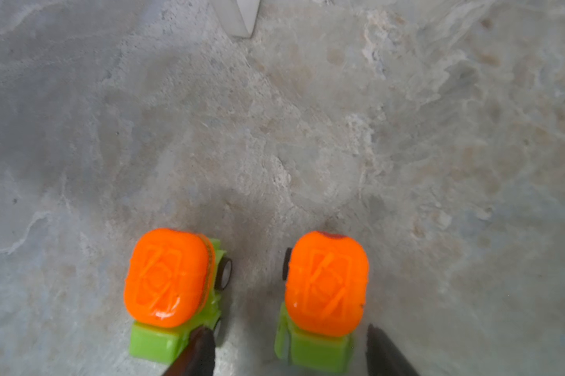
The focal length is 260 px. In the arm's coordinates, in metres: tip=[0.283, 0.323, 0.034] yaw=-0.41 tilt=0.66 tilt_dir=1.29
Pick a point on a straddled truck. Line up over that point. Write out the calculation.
Straddled truck: pixel (323, 291)
Where the gripper would land: (287, 343)
Offset right in the image ≈ 0.012 m
Offset up in the image ≈ 0.019 m
Image right, in the arm's axes = (cos(yaw), sin(yaw)) = (cos(-0.41), sin(-0.41)) = (0.917, -0.399)
Image up, in the arm's axes = (-sin(yaw), cos(yaw)) = (0.399, 0.917)
Move = offset right × image right + offset up × image up = 0.012 × (0.917, -0.399) + 0.019 × (0.399, 0.917) = (0.019, 0.013) m
Goal = tip + move = (0.283, 0.323) + (0.019, 0.013) = (0.302, 0.336) m
Distance to move = √(0.019² + 0.013²) = 0.023 m
Lined up already (within 0.02 m)? 0.023 ≥ 0.02, so no
